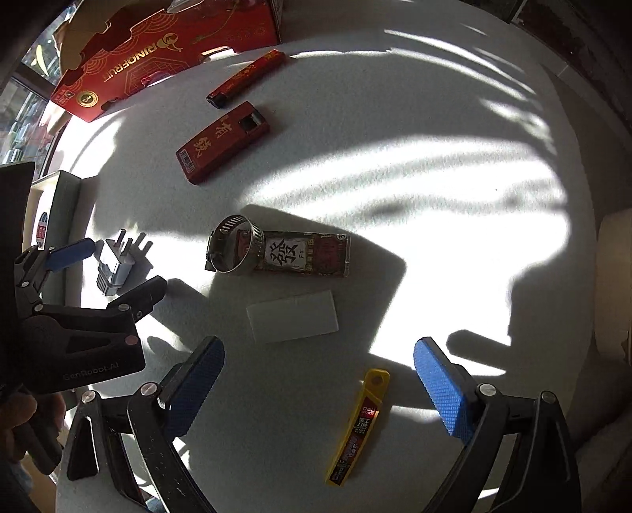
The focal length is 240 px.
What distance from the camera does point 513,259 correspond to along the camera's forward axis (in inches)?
5.45

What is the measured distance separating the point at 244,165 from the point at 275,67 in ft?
0.342

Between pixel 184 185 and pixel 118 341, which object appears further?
pixel 184 185

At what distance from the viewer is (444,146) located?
0.473 ft

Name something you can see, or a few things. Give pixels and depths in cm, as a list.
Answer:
- metal hose clamp (235,245): 13.9 cm
- flat red packet (306,255): 13.5 cm
- plain white block (294,316): 13.6 cm
- white counter (435,197): 14.4 cm

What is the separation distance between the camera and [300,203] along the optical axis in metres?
0.148

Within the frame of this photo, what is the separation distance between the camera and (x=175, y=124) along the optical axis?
158 mm

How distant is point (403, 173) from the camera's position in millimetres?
145

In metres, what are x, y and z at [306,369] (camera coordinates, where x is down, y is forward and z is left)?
(0.062, 0.144, 0.008)

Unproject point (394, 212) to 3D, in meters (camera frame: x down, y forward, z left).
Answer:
(-0.036, 0.145, -0.047)

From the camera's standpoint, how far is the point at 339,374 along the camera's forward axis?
143 mm

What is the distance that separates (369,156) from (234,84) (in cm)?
12.6

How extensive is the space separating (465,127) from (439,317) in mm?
149

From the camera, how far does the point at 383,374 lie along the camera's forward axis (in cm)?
13.6

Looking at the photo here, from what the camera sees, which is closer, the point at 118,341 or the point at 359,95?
the point at 118,341

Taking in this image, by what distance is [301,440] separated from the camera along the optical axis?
0.142 metres

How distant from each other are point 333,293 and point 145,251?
0.146m
